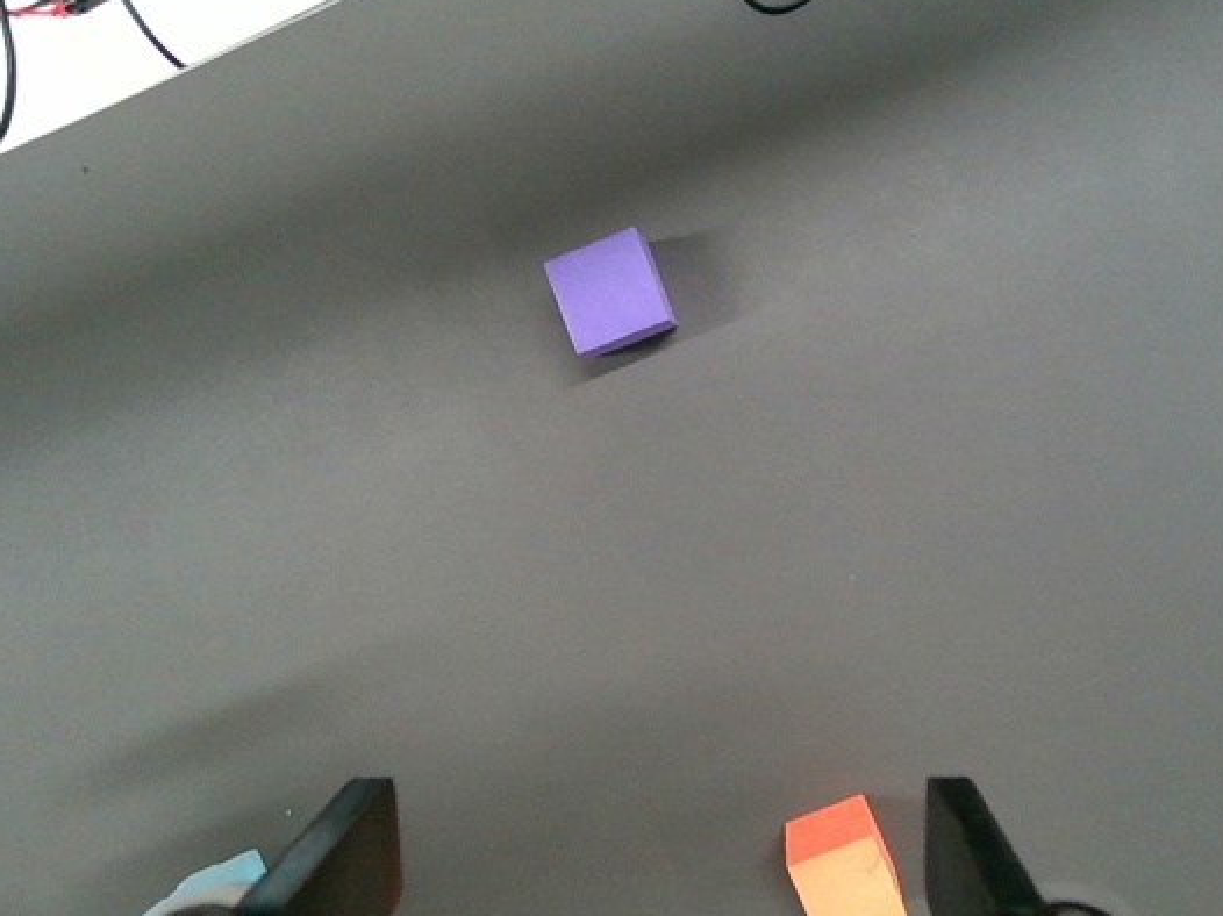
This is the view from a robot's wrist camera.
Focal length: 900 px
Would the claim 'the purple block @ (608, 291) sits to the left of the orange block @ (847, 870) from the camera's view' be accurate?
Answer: yes
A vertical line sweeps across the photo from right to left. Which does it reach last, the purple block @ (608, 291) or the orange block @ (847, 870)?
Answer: the purple block
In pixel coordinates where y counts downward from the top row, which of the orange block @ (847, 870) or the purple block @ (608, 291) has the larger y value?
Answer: the orange block
